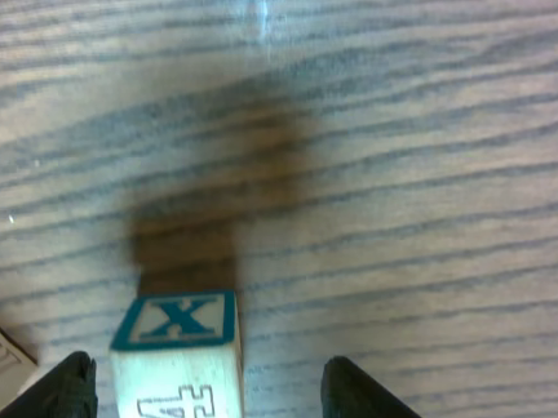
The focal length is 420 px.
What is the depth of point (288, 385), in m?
0.129
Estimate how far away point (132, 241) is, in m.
0.119
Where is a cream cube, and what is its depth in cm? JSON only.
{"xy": [176, 346], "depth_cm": 9.2}
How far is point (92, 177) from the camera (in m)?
0.114
